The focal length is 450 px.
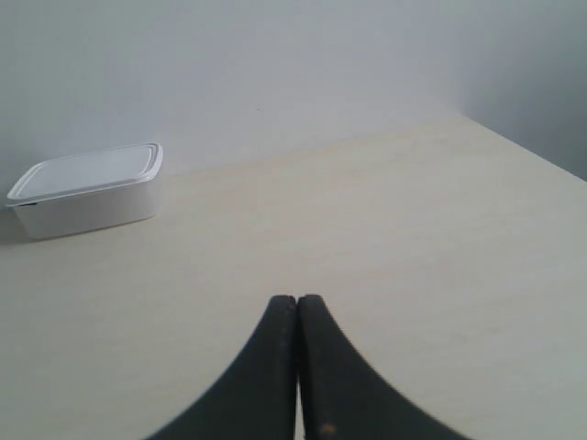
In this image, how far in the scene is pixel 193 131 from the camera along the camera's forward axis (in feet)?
2.205

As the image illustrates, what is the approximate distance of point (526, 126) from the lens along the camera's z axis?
77.2 centimetres

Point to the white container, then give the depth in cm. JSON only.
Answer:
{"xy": [88, 189], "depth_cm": 55.8}

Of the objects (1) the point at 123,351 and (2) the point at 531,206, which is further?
(2) the point at 531,206

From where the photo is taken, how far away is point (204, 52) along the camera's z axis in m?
0.617

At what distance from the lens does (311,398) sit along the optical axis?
0.251ft

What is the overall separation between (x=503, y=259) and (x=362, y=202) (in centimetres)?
17.5

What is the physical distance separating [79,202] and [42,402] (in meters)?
0.273

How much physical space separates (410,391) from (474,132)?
0.478 metres

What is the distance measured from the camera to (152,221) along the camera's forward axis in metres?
0.579

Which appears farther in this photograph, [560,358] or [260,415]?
[560,358]

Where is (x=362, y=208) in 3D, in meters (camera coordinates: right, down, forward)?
(0.083, 0.006, 0.530)

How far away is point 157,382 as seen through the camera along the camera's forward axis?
1.141ft

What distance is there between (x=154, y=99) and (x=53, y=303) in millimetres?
311

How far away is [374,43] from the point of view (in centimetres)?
65.2

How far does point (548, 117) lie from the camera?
77.0 cm

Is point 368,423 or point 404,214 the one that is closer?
point 368,423

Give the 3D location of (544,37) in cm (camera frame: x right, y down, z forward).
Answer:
(38.3, -25.2, 69.3)
